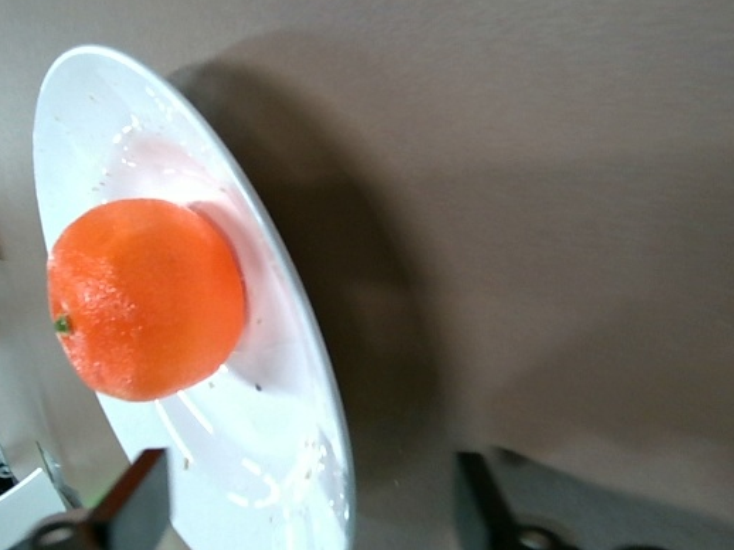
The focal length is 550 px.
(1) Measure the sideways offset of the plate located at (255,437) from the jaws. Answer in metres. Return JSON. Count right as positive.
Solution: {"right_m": -0.029}
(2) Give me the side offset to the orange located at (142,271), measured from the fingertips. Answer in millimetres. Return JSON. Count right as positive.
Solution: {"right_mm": -56}
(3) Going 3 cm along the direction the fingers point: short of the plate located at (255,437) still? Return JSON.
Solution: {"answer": true}
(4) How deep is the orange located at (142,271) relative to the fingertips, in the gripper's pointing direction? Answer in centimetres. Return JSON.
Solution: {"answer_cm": 1.9}
